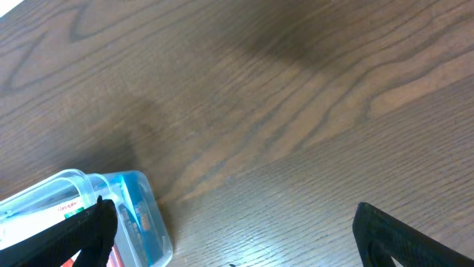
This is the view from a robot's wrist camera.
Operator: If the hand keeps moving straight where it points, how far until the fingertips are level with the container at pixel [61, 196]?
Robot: Approx. 10.3 centimeters.
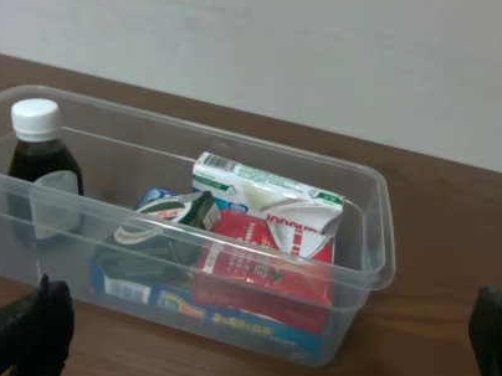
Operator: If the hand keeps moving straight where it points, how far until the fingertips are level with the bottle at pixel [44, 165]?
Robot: Approx. 18.7 centimeters.
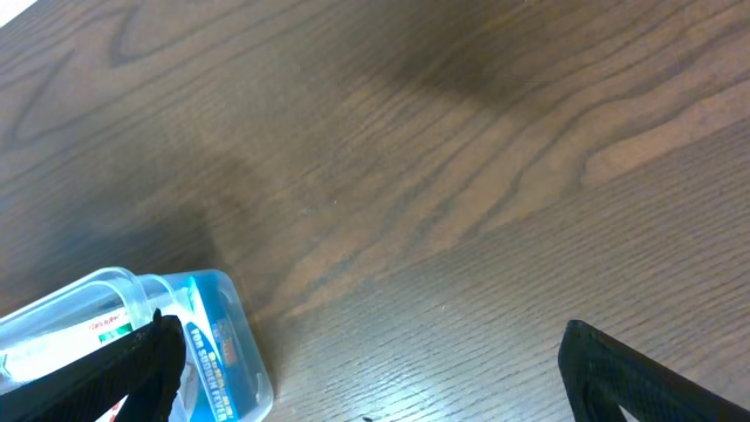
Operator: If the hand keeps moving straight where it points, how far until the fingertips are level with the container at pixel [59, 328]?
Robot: Approx. 9.8 centimeters.
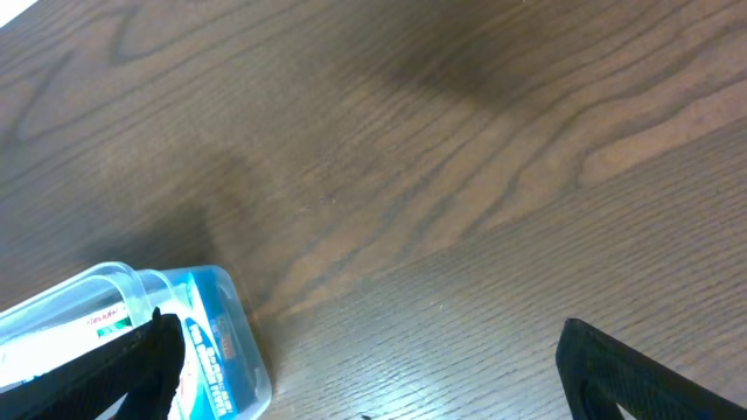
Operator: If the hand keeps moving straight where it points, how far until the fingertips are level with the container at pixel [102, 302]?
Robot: Approx. 10.1 centimeters.
